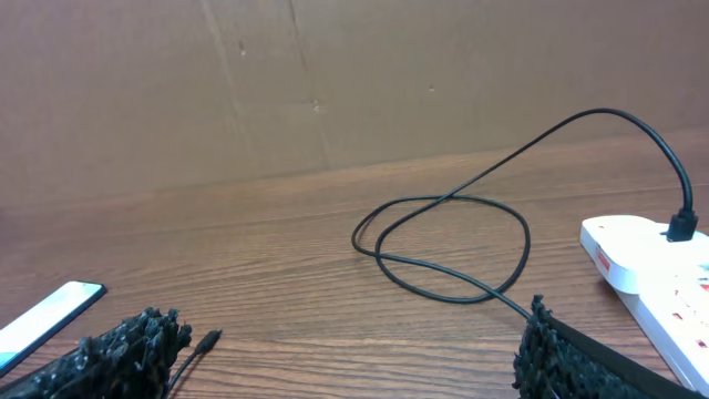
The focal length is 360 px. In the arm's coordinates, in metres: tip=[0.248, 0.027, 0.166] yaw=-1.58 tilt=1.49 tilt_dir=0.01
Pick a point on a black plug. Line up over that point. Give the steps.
Black plug: at (682, 223)
Going straight down, the gripper lands: below the image
Gap right in the image ≈ 0.230 m
Gap up in the image ≈ 0.162 m
Image right, in the arm's axes = (cos(yaw), sin(yaw)) = (cos(-1.58), sin(-1.58)) = (-0.009, -1.000)
Image up, in the arm's axes = (-sin(yaw), cos(yaw)) = (1.000, -0.009)
Move = gap right × image right + gap up × image up = 0.230 × (-0.009, -1.000) + 0.162 × (1.000, -0.009) = (0.160, -0.231) m
New position = tip + move = (0.248, 0.027) + (0.160, -0.231) = (0.408, -0.204) m
Distance to move = √(0.160² + (-0.231)²) = 0.281 m
Lined up to begin with (within 0.02 m)? 0.281 ≥ 0.02, so no
